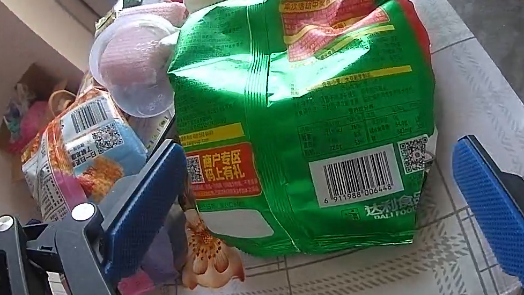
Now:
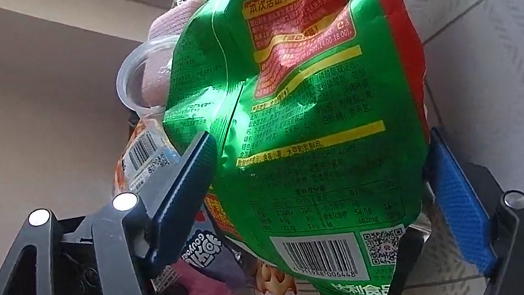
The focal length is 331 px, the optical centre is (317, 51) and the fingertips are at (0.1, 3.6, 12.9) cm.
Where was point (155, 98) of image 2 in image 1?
[116, 74]
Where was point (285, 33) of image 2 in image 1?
[316, 25]
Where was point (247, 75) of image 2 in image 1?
[272, 51]
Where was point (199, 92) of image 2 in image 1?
[214, 60]
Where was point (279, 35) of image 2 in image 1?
[311, 25]
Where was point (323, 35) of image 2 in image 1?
[359, 22]
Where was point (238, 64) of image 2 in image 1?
[264, 43]
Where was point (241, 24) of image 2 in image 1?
[275, 15]
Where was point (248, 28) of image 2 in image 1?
[280, 19]
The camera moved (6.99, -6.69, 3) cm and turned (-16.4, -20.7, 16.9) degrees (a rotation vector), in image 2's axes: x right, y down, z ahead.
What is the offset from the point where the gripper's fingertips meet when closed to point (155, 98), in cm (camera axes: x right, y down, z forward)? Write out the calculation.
Match in image 1: (116, 74)
Lens distortion: significant, but it mostly cancels in the depth
Without the rotation = (116, 74) rotated by (16.4, 20.7, -16.9) degrees = (254, 16)
Parallax in x = 254 - 155 = 99 px
Pixels from centre = 254 - 317 = -63 px
Depth = (focal length * move right - pixels from centre * move ahead) / parallax = (331 * 6.99 - (-63) * 3) / 99 = (2313.69 - (-189)) / 99 = 2502.69 / 99 = 25.3 cm
Right of the camera ~ -13.6 cm
Down from the camera ~ 3.9 cm
From the fingertips = (right, down, depth) - fingertips = (-13.6, 3.9, 25.3) - (0.1, 3.6, 12.9) = (-13.7, 0.3, 12.4) cm
Is that point where the fingertips would close? no
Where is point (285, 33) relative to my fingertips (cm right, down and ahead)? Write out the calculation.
Match in image 1: (316, 25)
Lens distortion: small
Without the rotation = (316, 25) rotated by (16.4, 20.7, -16.9) degrees = (420, -98)
Parallax in x = 420 - 285 = 135 px
Pixels from centre = 420 - 317 = 103 px
Depth = (focal length * move right - pixels from centre * move ahead) / parallax = (331 * 6.99 - 103 * 3) / 135 = (2313.69 - 309) / 135 = 2004.69 / 135 = 14.8 cm
Right of the camera = (x - centre x) * depth / focal length = (285 - 317) * 14.8 / 331 = -1.4 cm
Down from the camera = (y - centre y) * depth / focal length = (33 - 51) * 14.8 / 331 = -0.8 cm
From the fingertips = (right, down, depth) - fingertips = (-1.4, -0.8, 14.8) - (0.1, 3.6, 12.9) = (-1.5, -4.4, 1.9) cm
Is that point where the fingertips would close? no
